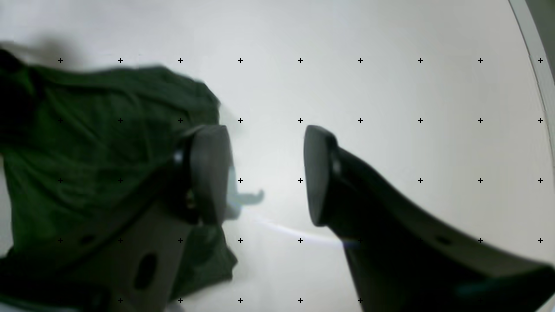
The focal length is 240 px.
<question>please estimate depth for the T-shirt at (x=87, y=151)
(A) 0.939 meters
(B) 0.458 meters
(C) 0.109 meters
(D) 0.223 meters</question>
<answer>D</answer>
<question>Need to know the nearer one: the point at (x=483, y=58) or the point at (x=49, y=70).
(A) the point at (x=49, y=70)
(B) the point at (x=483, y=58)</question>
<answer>A</answer>
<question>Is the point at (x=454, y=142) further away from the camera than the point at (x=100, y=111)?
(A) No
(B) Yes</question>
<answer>B</answer>
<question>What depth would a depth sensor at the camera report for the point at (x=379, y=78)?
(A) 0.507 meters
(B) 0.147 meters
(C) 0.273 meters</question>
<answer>C</answer>
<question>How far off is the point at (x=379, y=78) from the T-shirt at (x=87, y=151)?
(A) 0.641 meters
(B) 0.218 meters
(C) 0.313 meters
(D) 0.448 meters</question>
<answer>C</answer>
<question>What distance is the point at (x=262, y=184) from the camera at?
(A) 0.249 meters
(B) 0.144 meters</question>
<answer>A</answer>
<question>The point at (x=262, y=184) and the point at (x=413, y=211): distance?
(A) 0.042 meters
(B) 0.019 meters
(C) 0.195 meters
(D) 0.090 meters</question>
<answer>C</answer>
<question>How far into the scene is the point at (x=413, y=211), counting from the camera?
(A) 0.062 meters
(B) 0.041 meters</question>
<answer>A</answer>
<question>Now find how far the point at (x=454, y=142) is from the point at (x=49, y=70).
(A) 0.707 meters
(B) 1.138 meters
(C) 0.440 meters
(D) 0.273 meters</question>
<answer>C</answer>
